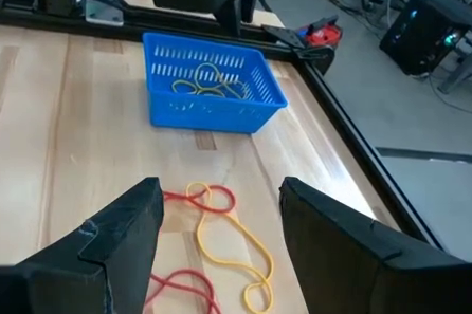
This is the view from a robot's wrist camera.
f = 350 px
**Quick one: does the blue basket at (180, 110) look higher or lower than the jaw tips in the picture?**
Higher.

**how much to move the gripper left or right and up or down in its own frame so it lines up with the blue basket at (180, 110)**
0.03 metres left, then 0.05 metres down.

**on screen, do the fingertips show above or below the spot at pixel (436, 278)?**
Above.

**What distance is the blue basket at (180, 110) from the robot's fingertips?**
0.25 metres.

